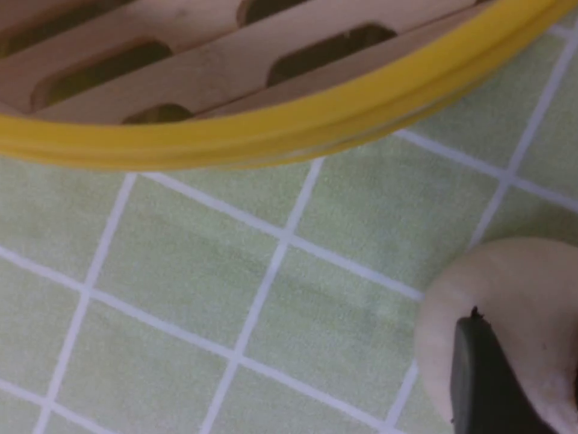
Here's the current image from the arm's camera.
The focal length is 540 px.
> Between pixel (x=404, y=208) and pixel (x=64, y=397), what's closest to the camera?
Pixel (x=404, y=208).
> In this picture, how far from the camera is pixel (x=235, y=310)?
Around 0.166 metres.
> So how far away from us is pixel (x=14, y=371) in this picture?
Around 0.180 metres.
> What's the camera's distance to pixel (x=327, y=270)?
Around 0.160 metres.
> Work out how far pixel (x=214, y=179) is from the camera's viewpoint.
Around 0.162 metres.
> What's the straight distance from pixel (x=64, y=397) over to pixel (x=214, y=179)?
Around 0.086 metres.
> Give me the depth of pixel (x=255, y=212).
Around 0.162 metres.
